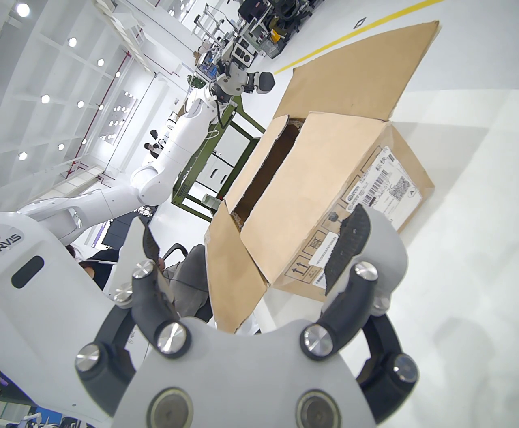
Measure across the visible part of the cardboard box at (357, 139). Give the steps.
Actual size ~ 34.7 cm
Endpoints: (276, 288), (422, 23)
Size in the image = sqrt((422 - 276)**2 + (288 - 23)**2) = 303 px
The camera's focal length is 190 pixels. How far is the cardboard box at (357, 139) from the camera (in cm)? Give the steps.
Distance from the camera = focal length * actual size / size in the image = 190 * 34.7 / 303 = 21.8 cm
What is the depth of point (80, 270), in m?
0.386
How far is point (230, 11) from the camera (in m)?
4.535
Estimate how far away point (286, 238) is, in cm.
24.9
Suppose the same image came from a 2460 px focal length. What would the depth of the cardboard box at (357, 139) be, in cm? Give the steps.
Distance from the camera = focal length * actual size / size in the image = 2460 * 34.7 / 303 = 281.7 cm
